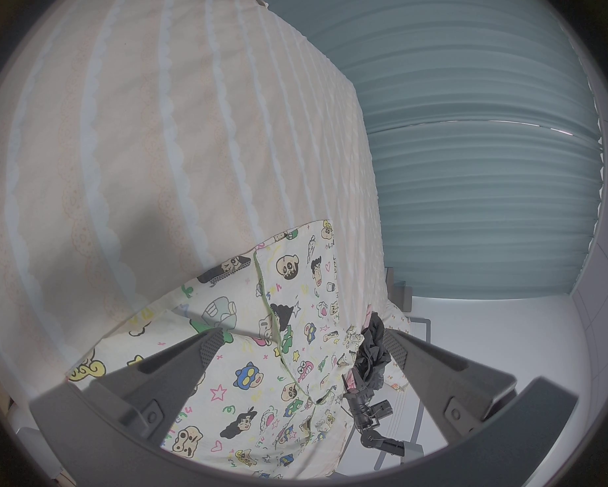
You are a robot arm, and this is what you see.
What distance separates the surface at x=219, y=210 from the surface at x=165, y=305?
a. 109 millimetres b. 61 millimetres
a
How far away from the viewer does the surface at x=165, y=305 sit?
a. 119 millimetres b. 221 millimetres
a
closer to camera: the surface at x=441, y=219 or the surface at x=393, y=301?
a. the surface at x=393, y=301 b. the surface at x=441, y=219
b
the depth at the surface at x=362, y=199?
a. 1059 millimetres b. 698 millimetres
b
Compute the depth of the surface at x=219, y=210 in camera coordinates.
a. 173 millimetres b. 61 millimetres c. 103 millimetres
a
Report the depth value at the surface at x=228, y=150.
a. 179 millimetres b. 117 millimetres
a
